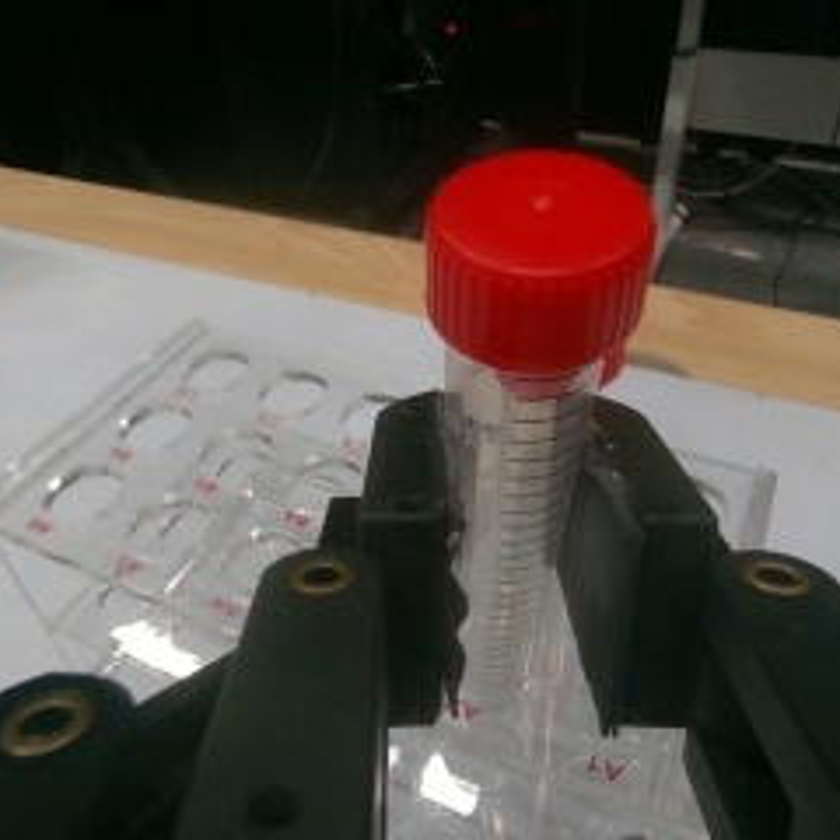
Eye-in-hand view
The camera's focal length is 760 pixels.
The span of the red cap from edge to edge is 1.6 cm.
